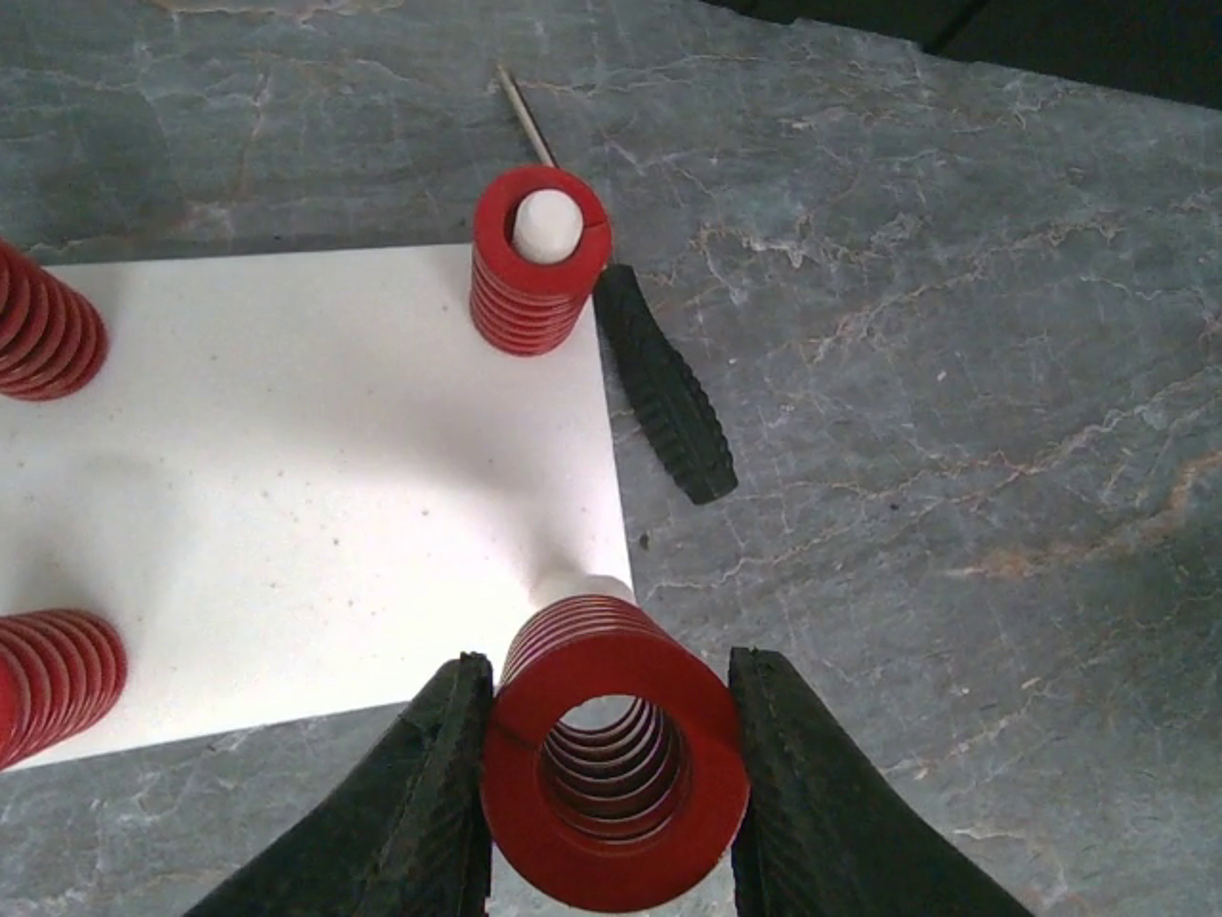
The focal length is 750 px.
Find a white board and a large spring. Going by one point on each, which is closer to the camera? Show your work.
White board: at (312, 495), depth ≈ 19.3 cm
Large spring: at (613, 816), depth ≈ 8.8 cm
Comparison: 8.8 < 19.3
Closer to the camera: large spring
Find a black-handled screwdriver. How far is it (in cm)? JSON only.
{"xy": [673, 409], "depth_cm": 21.8}
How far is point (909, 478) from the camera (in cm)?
24.1
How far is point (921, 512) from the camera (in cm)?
24.0
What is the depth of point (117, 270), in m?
0.19
